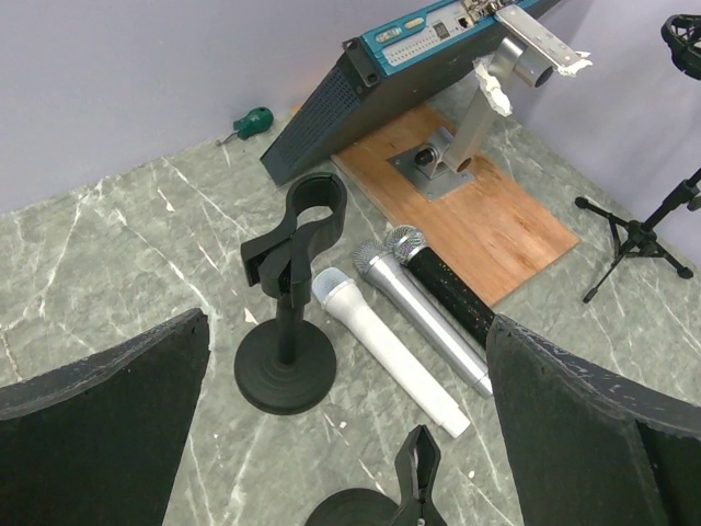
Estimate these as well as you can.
Q1. Let me know the depth of the spot at column 41, row 338.
A1. about 50.4 centimetres

Q2. how far away is the spot at column 7, row 444 from the camera in this shot
A2. about 6.7 centimetres

Q3. Which is further into the scene, the spot at column 225, row 248 or the spot at column 676, row 149?
A3. the spot at column 676, row 149

Q4. does the spot at column 319, row 410 sit further than 100 centimetres away from the lens
True or false?
A4. false

